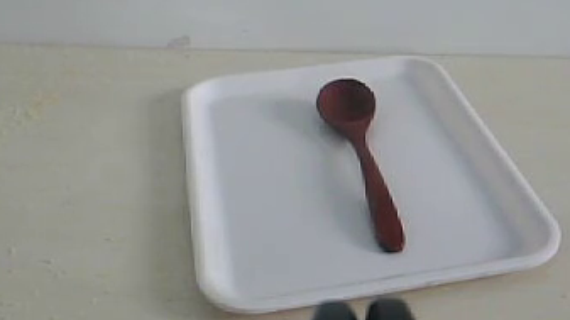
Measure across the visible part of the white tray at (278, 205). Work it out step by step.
True size: about 19.6 cm
Edges: (190, 202), (509, 159)
Size in the image = sqrt((509 - 190)^2 + (202 - 159)^2) = 322 px
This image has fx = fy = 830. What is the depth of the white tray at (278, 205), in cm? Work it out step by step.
Depth = focal length * true size / size in the image = 830 * 19.6 / 322 = 50.5 cm
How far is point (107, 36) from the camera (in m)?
0.692
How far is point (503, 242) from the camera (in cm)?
46.1
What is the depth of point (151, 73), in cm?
65.6
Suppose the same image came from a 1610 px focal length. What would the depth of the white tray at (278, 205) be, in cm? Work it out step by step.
Depth = focal length * true size / size in the image = 1610 * 19.6 / 322 = 98.0 cm
